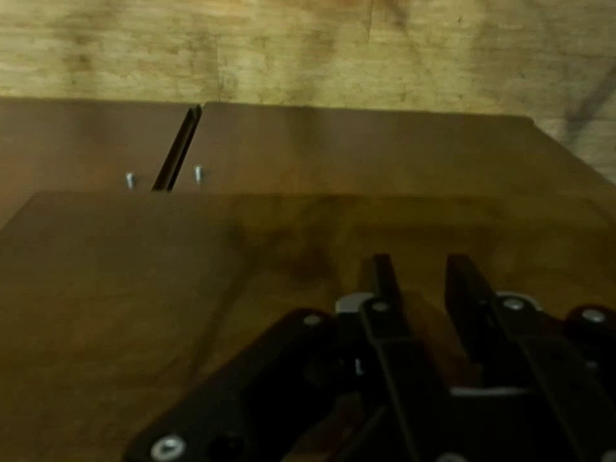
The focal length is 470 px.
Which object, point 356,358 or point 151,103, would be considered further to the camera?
point 151,103

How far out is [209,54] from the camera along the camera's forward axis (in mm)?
944

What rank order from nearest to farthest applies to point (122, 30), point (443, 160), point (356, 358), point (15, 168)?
1. point (356, 358)
2. point (15, 168)
3. point (443, 160)
4. point (122, 30)

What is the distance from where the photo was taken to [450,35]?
95.3 cm

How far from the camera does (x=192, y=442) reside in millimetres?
83

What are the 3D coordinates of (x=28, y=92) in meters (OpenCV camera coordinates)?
(-0.549, -0.273, 0.962)

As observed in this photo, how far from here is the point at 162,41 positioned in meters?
0.927

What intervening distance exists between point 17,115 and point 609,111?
1.241 metres

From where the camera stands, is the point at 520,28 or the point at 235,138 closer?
the point at 235,138

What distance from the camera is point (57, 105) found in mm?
932

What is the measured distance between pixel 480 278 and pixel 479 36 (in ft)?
3.159

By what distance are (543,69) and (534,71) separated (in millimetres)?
21

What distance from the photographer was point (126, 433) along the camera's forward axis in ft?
0.483

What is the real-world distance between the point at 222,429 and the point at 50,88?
1052 mm

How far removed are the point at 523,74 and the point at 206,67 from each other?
67.2cm

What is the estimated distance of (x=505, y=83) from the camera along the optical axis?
1.011 meters

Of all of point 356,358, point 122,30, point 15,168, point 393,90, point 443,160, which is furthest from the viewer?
point 393,90

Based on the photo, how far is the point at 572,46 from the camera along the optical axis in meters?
0.981

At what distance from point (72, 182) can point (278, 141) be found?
0.323 metres

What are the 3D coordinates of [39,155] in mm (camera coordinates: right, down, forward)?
(-404, -114, 736)

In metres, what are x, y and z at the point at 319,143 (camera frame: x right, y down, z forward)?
(0.020, -0.153, 0.821)

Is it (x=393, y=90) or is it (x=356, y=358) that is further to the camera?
(x=393, y=90)

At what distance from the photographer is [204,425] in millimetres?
87
